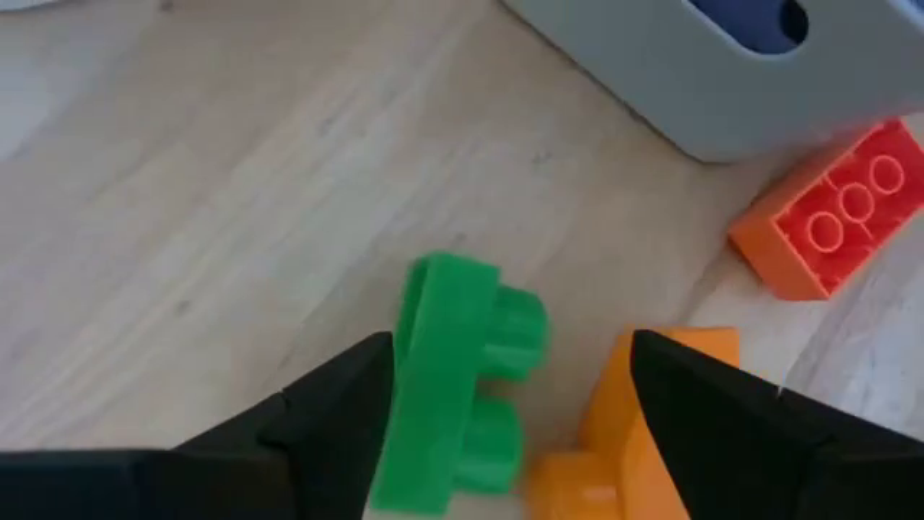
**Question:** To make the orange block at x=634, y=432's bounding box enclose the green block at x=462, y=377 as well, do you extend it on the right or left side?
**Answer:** left

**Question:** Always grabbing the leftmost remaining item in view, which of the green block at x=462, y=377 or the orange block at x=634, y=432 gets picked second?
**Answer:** the orange block

